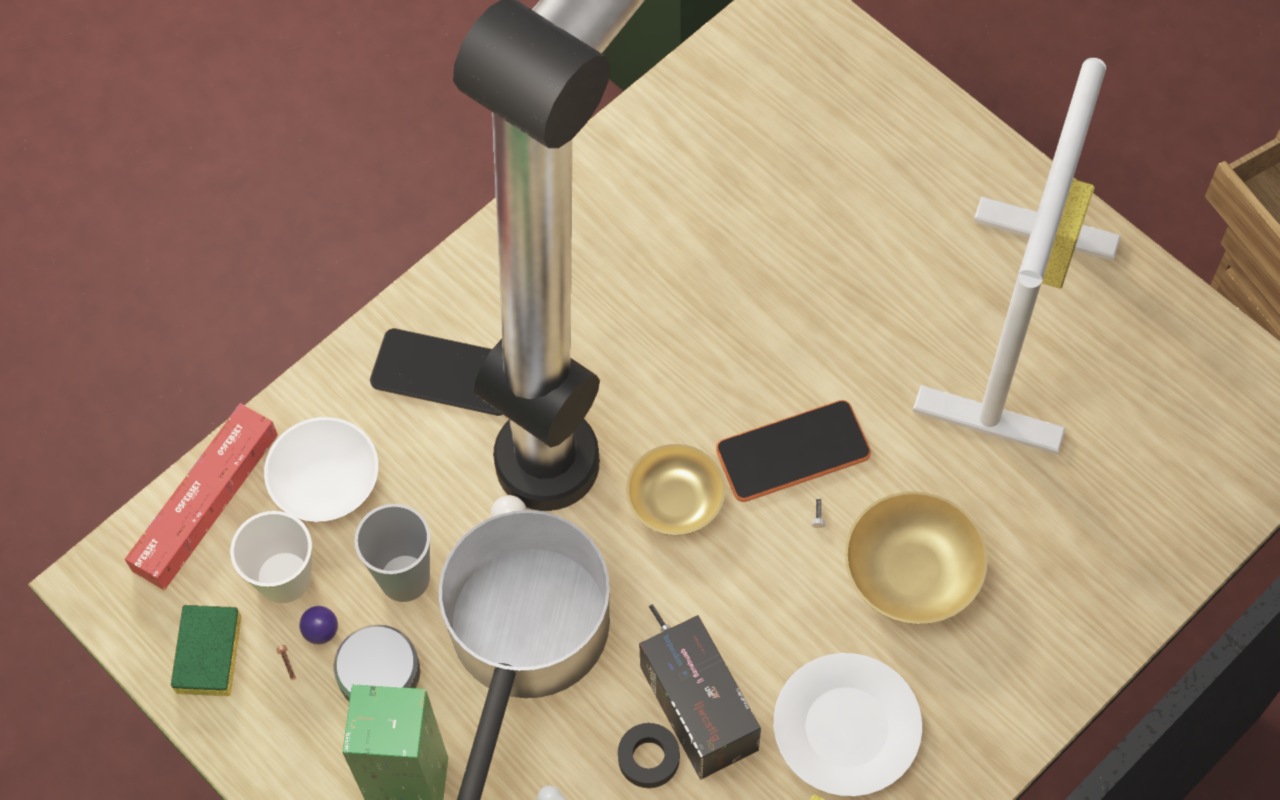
The distance of the box located at x=699, y=697 from the phone located at x=793, y=450 is about one foot.
The distance of the spot at pixel x=575, y=318 from the cup located at x=396, y=550 is about one foot.
The distance of the spot at pixel x=187, y=534 from the plate located at x=847, y=724 is about two feet.
The distance of the spot at pixel x=695, y=629 from the spot at pixel x=575, y=18 is about two feet.
Relative to the camera, the cup located at x=396, y=550 sits at a depth of eight feet.
From where the picture was taken, the box located at x=699, y=697 is about seven feet away.
Looking through the camera, the phone located at x=793, y=450 is about eight feet away.
